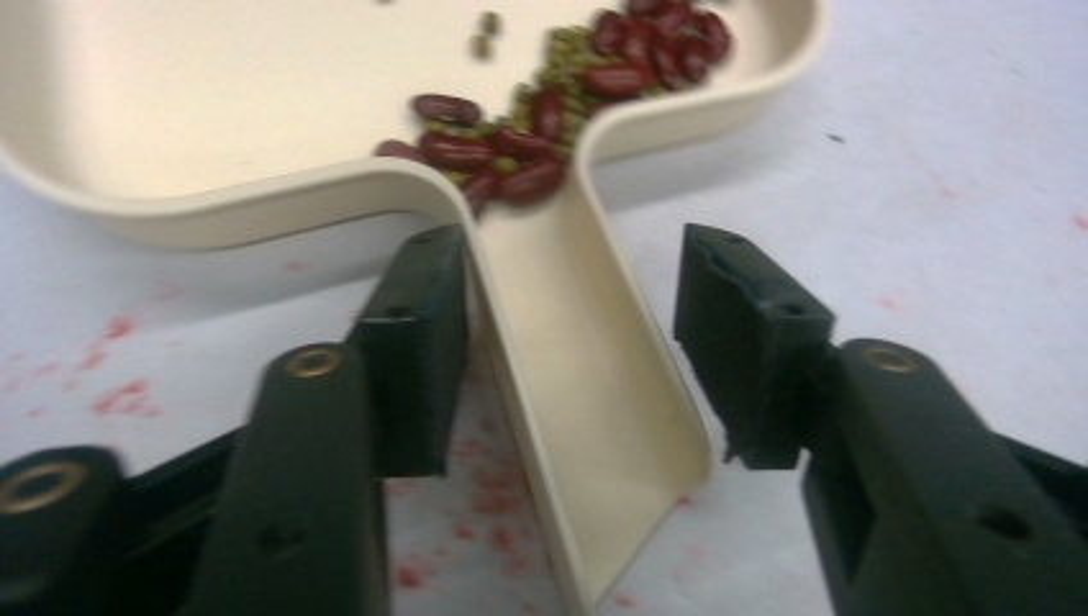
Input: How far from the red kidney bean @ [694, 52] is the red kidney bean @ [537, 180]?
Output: About 5.4 cm, straight-line.
